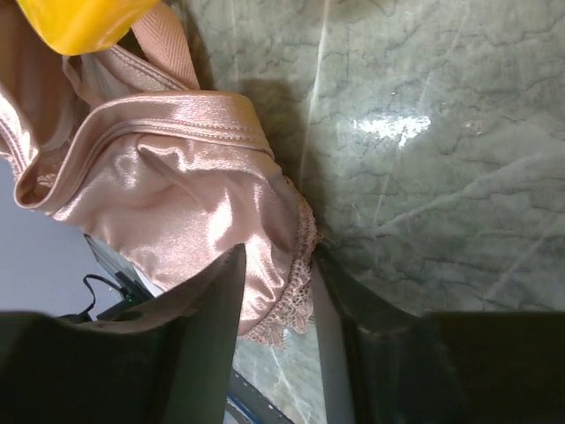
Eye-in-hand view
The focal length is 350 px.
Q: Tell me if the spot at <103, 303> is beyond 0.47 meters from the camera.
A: yep
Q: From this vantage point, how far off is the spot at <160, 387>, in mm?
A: About 60 millimeters.
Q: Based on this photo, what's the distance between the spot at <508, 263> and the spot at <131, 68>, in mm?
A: Estimated: 154 millimeters.
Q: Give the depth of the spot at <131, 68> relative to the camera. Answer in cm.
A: Roughly 14.5 centimeters from the viewpoint.
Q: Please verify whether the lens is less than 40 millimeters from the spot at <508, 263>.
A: nope
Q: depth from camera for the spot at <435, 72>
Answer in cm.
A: Around 8.3 centimeters.
